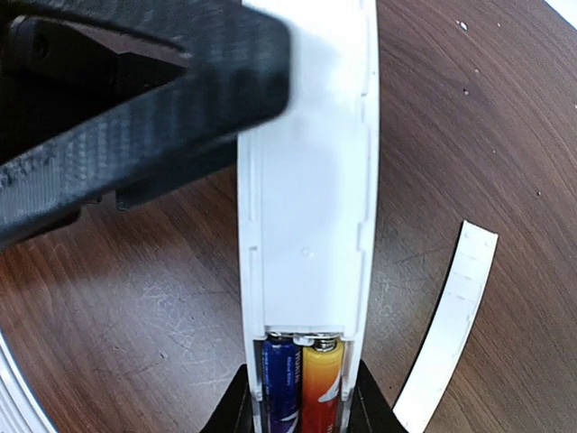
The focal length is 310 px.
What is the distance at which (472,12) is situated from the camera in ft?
0.714

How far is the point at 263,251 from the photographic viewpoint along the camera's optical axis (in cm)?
6.9

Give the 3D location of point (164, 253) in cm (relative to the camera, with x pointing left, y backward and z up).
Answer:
(8.6, -19.3, -2.6)

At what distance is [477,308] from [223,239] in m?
0.175

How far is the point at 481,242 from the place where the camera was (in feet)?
0.587

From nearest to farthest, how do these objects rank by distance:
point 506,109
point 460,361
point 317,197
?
point 317,197 < point 460,361 < point 506,109

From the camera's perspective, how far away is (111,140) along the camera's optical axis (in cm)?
3.5

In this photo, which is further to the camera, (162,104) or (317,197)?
(317,197)

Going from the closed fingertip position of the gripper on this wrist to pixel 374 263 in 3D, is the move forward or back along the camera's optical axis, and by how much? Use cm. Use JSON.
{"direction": "forward", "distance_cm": 9.1}

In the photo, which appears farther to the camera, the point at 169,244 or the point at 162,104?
the point at 169,244

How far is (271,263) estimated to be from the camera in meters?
0.070

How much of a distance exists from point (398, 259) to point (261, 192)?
0.141 metres

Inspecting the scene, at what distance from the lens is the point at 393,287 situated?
0.180m

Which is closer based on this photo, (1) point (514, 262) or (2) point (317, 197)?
(2) point (317, 197)

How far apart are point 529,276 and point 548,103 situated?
159 mm

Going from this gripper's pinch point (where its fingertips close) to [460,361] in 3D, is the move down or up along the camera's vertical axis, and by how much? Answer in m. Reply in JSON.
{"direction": "down", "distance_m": 0.043}

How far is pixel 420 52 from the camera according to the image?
0.210 m

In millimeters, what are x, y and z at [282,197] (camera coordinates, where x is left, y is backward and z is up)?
(2, -67, 4)

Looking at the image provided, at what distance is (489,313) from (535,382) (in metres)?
0.082

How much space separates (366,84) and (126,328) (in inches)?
8.33

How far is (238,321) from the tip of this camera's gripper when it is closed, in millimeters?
98

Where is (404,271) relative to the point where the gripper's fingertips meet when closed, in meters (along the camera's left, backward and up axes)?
(-0.068, -0.089, 0.019)

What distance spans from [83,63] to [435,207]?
8.03 inches

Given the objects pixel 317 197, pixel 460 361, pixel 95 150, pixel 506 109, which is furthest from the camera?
pixel 506 109

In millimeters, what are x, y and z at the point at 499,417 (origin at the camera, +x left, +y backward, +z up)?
(-153, -156, -150)

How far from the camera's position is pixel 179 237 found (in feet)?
0.637

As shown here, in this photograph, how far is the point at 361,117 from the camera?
0.219 ft
